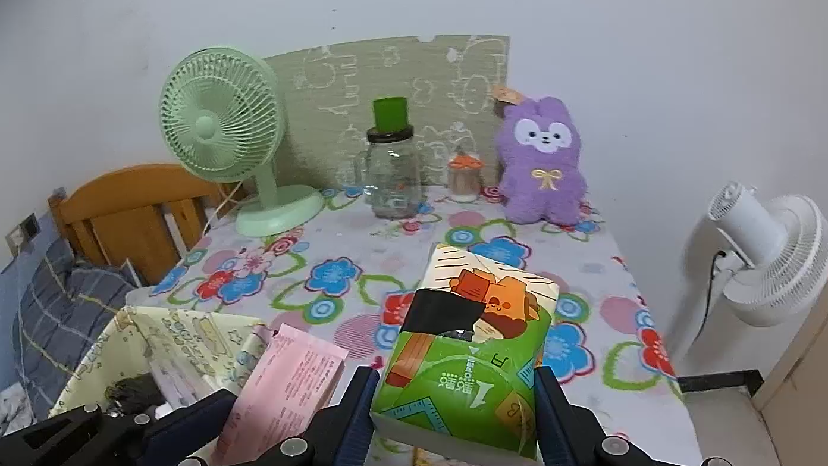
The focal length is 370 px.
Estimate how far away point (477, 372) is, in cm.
10.9
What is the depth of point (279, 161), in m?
0.67
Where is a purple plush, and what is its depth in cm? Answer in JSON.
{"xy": [537, 139], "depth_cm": 52.8}
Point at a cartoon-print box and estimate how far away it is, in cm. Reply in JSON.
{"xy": [454, 394], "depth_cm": 10.5}
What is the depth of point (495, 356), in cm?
11.2
